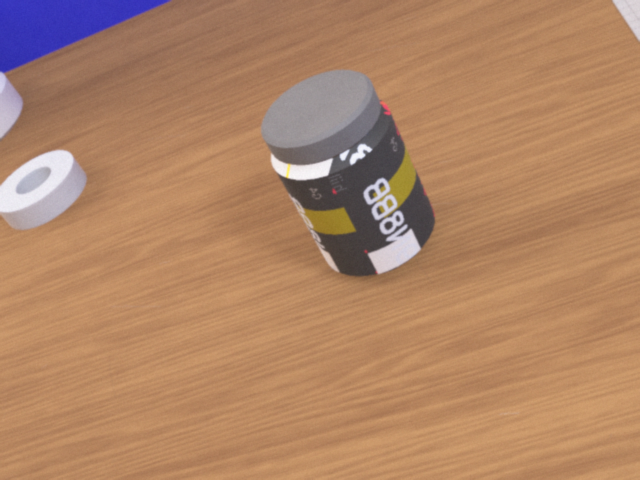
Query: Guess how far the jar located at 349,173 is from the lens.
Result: ~429 mm
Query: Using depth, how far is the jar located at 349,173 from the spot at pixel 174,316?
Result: ~159 mm
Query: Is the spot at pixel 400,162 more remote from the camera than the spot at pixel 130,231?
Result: No
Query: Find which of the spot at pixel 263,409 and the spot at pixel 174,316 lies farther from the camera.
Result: The spot at pixel 174,316
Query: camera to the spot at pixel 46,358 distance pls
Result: ~546 mm
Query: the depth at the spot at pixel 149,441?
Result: ~458 mm
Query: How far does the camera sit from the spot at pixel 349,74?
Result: ~448 mm
